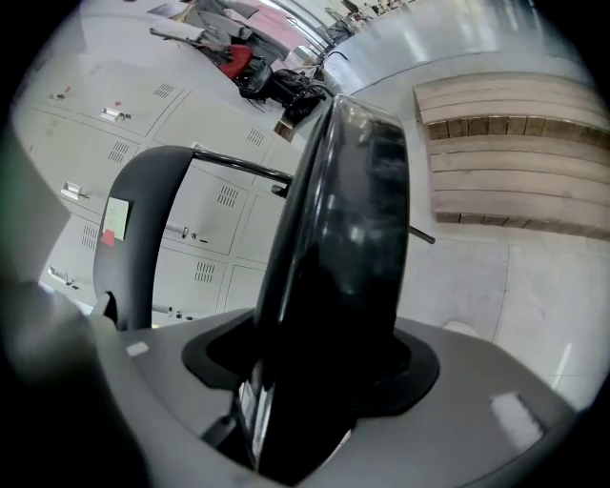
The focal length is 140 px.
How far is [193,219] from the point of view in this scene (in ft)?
1.371

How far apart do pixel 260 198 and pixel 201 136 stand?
0.340m

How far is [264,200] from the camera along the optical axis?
58.4 centimetres

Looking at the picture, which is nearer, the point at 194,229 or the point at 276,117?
the point at 194,229

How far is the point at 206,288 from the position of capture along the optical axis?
45.9 cm

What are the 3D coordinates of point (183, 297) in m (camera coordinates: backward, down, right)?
(-0.403, 0.214, -0.454)

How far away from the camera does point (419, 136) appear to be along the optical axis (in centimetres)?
58.0

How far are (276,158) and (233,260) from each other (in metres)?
0.485

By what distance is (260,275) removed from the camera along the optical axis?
0.603 m

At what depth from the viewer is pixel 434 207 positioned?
497 mm

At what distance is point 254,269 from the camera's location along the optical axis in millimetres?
581

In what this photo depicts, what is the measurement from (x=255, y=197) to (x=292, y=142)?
76.7 centimetres

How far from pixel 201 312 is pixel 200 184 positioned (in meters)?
0.478

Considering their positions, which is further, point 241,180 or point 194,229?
point 241,180

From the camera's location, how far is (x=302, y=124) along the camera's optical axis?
99.9 cm

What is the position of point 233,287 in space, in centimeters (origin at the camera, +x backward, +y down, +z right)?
(-52.5, 19.5, -30.5)

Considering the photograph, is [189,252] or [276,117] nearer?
[189,252]

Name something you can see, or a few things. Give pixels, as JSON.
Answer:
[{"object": "backrest", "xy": [144, 220]}]
